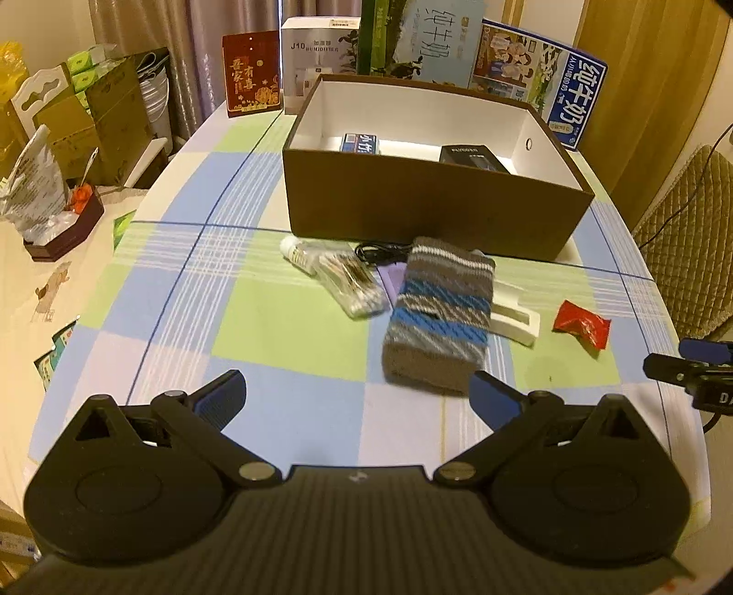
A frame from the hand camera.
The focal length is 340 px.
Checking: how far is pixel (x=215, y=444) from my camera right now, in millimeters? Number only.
68
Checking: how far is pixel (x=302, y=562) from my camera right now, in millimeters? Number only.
38
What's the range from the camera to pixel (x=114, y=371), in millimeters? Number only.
273
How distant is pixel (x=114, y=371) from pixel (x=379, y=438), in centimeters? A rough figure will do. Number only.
26
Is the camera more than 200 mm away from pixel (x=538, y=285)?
yes
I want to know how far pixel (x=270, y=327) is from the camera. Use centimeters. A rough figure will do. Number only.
32
